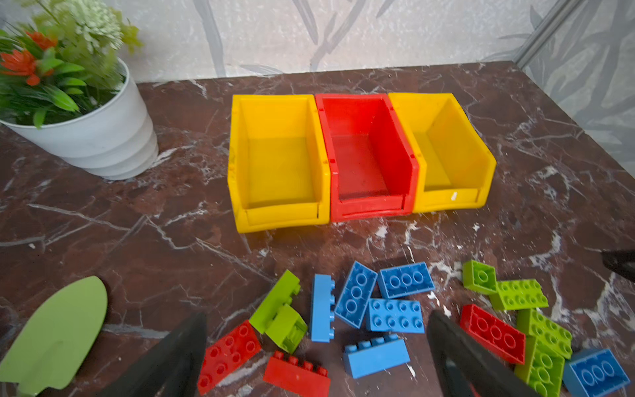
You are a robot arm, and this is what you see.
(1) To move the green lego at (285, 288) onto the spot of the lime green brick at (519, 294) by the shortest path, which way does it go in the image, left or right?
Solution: right
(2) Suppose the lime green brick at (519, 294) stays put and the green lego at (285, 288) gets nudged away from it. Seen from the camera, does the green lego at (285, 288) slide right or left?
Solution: left
